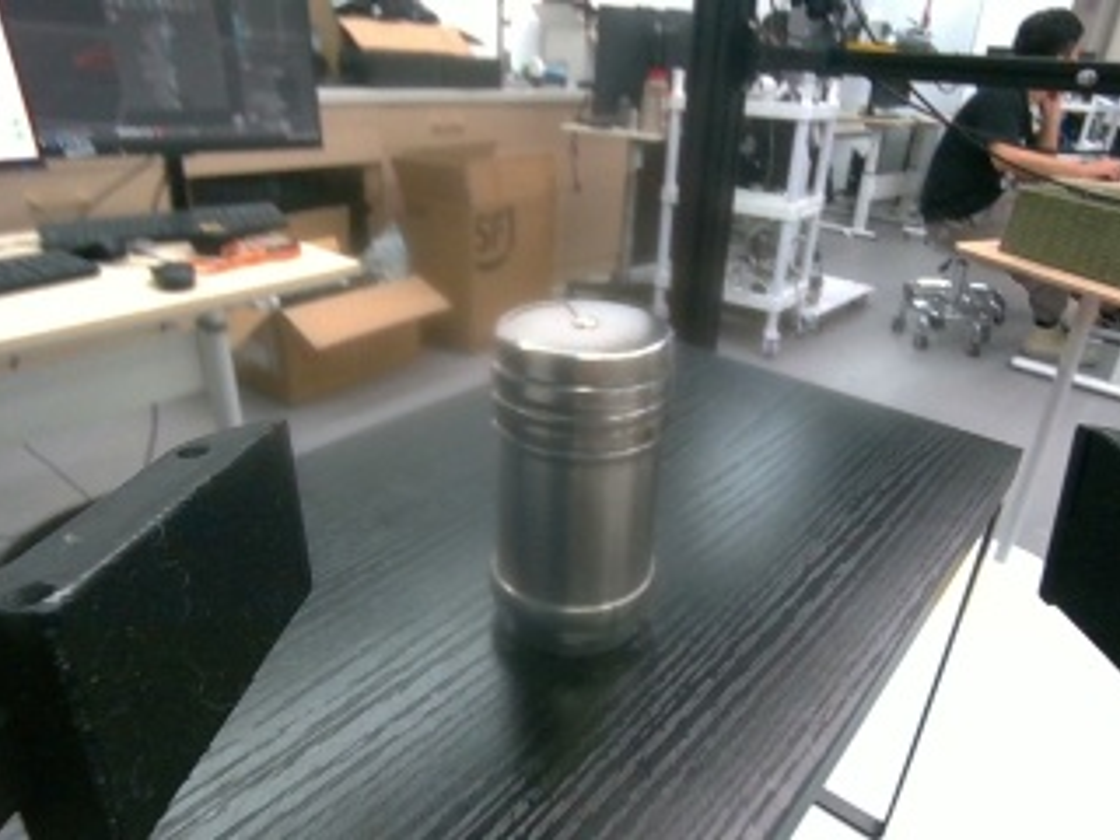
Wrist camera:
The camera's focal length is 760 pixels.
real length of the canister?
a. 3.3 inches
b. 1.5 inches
a. 3.3 inches
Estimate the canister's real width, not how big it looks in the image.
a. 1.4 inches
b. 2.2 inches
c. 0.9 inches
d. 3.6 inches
a. 1.4 inches
